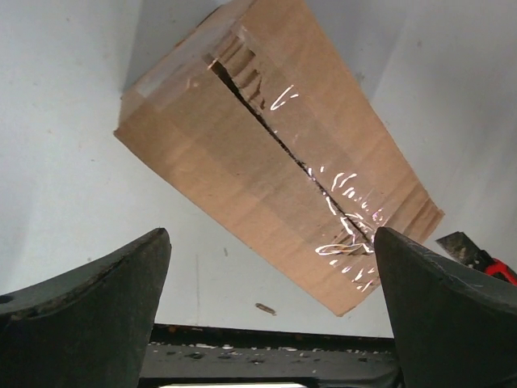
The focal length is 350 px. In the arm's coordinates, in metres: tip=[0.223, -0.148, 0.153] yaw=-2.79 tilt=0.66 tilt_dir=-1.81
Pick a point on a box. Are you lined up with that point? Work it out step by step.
Box: at (252, 123)
Where the gripper would land if it went straight down: (251, 214)
Offset right in the picture ≈ 0.001 m
Offset up in the picture ≈ 0.044 m
Picture right, in the arm's axes = (cos(yaw), sin(yaw)) = (cos(-2.79), sin(-2.79)) = (-0.939, -0.344)
Picture up, in the arm's axes = (-sin(yaw), cos(yaw)) = (0.344, -0.939)
Move = offset right · picture right + offset up · picture up = 0.001 · (-0.939, -0.344) + 0.044 · (0.344, -0.939) = (0.014, -0.042) m
Goal = tip + move = (0.223, -0.148) + (0.014, -0.042) = (0.237, -0.190) m
Length of the move = √(0.014² + (-0.042)²) = 0.044 m
Lined up (within 0.02 m)? 0.044 ≥ 0.02, so no
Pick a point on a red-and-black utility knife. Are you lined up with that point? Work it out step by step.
Red-and-black utility knife: at (456, 242)
Where the gripper would land if it went straight down: (251, 214)
Offset right in the picture ≈ 0.144 m
Offset up in the picture ≈ -0.043 m
Picture right, in the arm's axes = (cos(yaw), sin(yaw)) = (cos(-2.79), sin(-2.79)) = (-0.939, -0.344)
Picture up, in the arm's axes = (-sin(yaw), cos(yaw)) = (0.344, -0.939)
Move = offset right · picture right + offset up · picture up = 0.144 · (-0.939, -0.344) + (-0.043) · (0.344, -0.939) = (-0.150, -0.009) m
Goal = tip + move = (0.223, -0.148) + (-0.150, -0.009) = (0.073, -0.157) m
Length of the move = √((-0.150)² + (-0.009)²) = 0.150 m
Lined up (within 0.02 m)? 0.150 ≥ 0.02, so no
